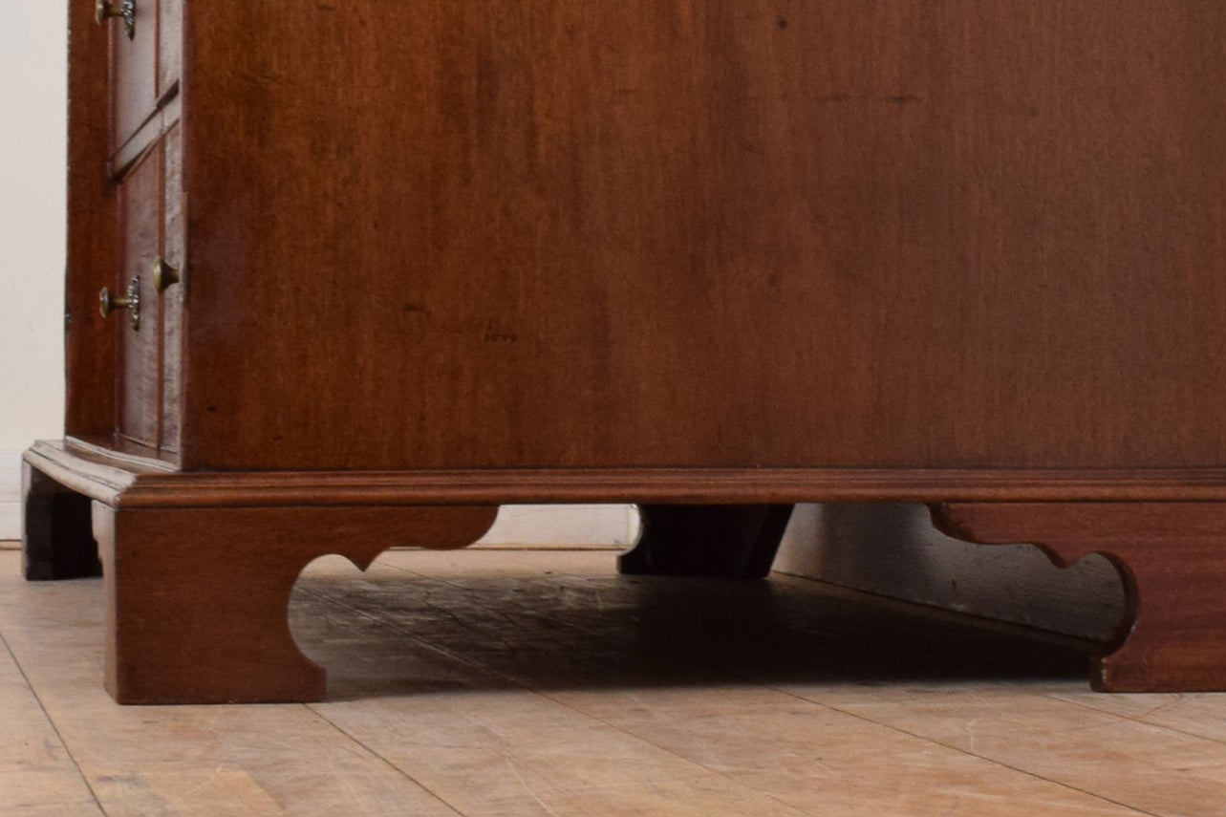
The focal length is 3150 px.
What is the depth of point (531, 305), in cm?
142.7
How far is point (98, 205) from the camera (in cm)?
197.0
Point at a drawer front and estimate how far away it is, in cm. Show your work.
Position in the image: (171, 292)
Edges: (169, 456), (174, 124)
Apparent size = √((174 − 169)² + (456 − 124)²) = 332 px
Real size ≈ 15.5 cm
Distance = focal length × real size / apparent size = 3150 × 15.5 / 332 = 147.1 cm
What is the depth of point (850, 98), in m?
1.467
